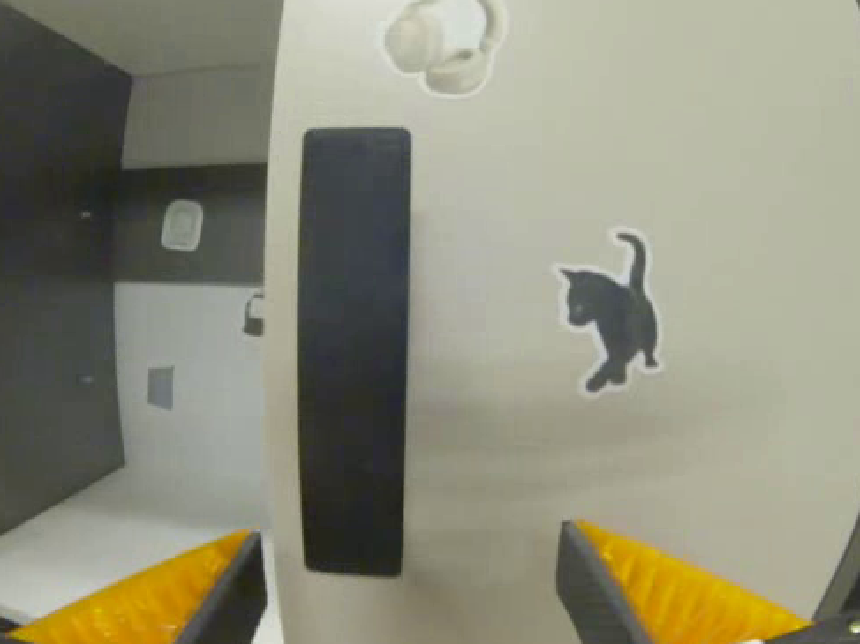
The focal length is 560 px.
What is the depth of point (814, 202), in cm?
16.0
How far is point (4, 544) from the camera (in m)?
0.287
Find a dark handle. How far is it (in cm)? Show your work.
Position in the image: (357, 154)
Endpoints: (298, 350), (404, 352)
Size in pixels = sqrt((404 - 298)**2 + (352 - 350)**2) = 106 px
Real size ~ 2.6 cm
Distance = focal length * real size / size in pixels = 560 * 2.6 / 106 = 13.7 cm
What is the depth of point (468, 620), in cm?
17.6
